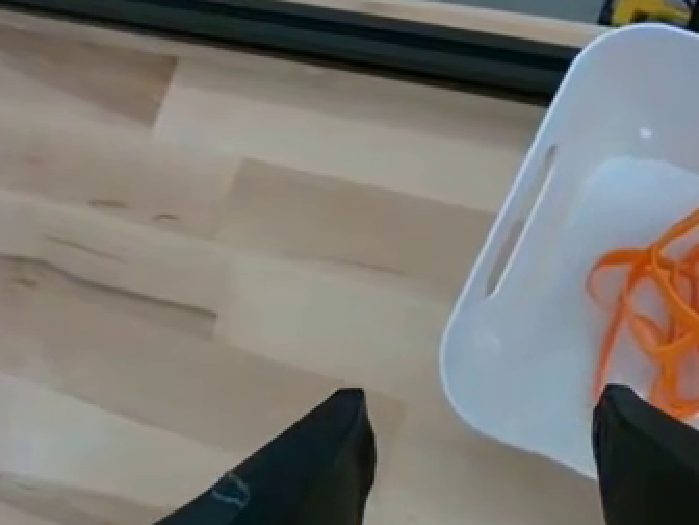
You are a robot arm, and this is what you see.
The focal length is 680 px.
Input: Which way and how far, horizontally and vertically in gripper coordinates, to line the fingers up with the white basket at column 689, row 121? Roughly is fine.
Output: Right by 0.08 meters; up by 0.03 meters.
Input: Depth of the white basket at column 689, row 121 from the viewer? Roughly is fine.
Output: 0.25 meters.
